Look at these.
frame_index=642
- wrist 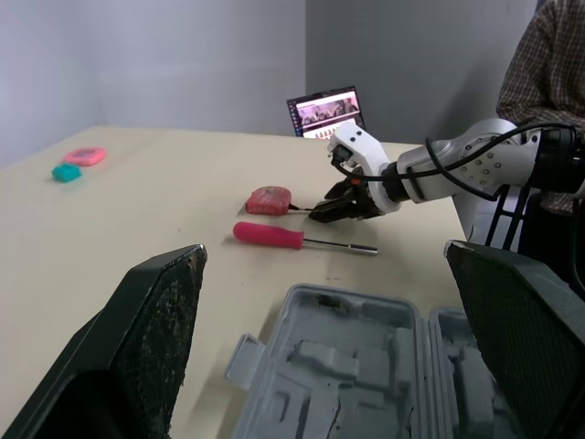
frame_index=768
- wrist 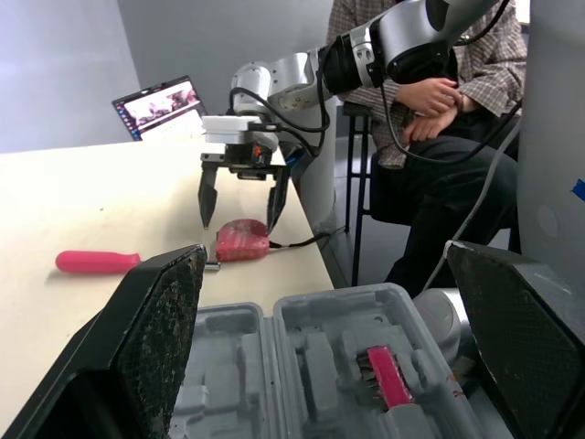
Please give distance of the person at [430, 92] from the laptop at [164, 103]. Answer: 699 millimeters.
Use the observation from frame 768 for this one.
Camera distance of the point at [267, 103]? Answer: 394 millimeters.
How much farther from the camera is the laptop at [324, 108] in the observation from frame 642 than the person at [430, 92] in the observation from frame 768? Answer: 155 millimeters.
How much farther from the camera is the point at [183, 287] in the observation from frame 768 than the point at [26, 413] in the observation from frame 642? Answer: 32 millimeters.
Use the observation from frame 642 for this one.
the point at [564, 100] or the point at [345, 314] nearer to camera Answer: The point at [345, 314].
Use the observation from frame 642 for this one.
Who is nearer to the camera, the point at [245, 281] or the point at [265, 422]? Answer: The point at [265, 422].
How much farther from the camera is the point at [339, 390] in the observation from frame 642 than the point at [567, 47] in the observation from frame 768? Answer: 52 millimeters.
